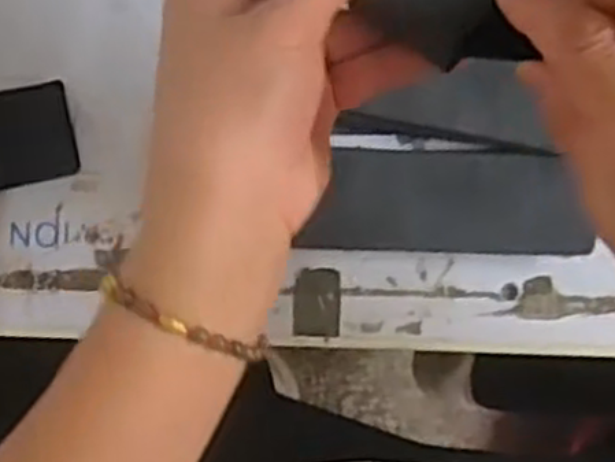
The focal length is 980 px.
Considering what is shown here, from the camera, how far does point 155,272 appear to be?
315 millimetres

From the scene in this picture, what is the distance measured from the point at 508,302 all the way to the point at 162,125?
0.210 m

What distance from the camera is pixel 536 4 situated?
12.66 inches

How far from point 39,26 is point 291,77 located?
0.653ft

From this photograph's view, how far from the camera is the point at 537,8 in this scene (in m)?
0.320

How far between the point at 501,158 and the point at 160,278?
0.628 feet

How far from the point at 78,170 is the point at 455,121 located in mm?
175

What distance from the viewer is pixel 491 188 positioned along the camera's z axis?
45.0 cm

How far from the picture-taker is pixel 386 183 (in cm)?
45.0

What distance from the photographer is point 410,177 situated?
0.450 metres

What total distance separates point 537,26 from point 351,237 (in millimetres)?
159

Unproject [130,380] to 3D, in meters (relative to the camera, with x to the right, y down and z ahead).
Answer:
(-0.059, 0.049, 0.318)

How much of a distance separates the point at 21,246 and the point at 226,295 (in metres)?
0.184

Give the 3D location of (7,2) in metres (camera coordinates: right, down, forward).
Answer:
(-0.145, -0.111, 0.472)

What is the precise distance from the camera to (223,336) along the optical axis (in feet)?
1.065

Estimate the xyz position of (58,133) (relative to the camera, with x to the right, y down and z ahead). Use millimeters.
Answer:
(-120, -47, 468)

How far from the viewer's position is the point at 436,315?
473 mm

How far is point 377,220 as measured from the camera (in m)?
0.451
